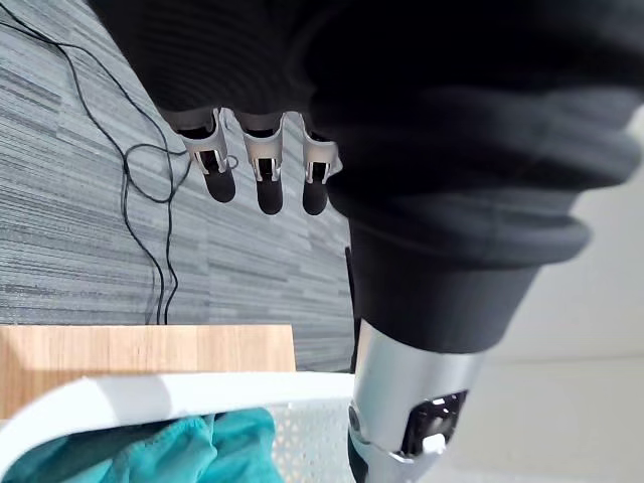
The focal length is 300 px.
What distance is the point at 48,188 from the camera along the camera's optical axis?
21.28 inches

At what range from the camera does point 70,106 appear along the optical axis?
1.971 ft

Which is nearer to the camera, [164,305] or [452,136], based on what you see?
[452,136]

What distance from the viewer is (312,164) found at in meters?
0.16

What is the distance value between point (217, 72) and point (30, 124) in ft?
2.37

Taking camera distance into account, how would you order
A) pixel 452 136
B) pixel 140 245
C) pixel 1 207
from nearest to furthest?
pixel 452 136, pixel 1 207, pixel 140 245

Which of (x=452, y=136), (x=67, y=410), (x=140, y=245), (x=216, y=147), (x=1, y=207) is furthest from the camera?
(x=140, y=245)

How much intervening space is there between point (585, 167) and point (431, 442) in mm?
57

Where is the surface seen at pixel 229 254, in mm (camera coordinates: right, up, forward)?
(-282, -8, 856)

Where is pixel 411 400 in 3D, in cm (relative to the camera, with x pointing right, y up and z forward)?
(1.6, -3.0, 6.0)

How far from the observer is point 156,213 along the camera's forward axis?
2.350 feet

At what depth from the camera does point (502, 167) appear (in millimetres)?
44

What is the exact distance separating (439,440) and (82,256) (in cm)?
69.5

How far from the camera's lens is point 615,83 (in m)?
0.04

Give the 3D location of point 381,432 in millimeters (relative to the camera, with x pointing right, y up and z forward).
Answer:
(11, -39, 66)

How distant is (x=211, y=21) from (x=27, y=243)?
66.1cm

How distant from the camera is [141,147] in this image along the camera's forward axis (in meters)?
0.72

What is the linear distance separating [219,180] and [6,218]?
1.835 feet

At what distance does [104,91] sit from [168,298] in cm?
47.7

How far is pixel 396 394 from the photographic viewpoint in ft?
0.20

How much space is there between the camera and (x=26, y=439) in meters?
0.07

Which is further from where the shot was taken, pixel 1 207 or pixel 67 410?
pixel 1 207
